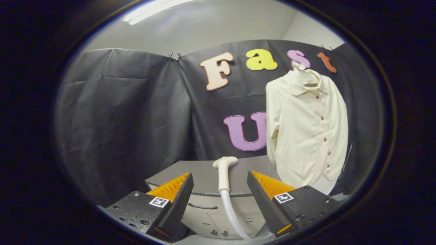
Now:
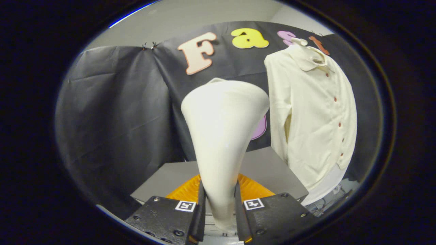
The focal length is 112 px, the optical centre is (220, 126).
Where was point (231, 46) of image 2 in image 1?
[245, 67]
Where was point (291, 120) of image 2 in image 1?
[278, 134]
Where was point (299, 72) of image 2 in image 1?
[290, 97]
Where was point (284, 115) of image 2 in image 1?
[272, 129]
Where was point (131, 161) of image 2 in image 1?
[151, 154]
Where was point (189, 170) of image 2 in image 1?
[199, 166]
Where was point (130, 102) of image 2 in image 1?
[157, 107]
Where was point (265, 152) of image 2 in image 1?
[261, 158]
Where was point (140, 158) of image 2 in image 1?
[159, 152]
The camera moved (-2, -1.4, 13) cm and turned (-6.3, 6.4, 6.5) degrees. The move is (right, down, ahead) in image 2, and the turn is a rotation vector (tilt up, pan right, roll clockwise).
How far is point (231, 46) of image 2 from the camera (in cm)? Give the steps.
Match in image 1: (245, 67)
Lens distortion: too large to triangulate
Estimated depth: about 47.1 cm
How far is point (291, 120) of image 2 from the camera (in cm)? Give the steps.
Match in image 1: (278, 134)
Lens distortion: too large to triangulate
Estimated depth: about 25.2 cm
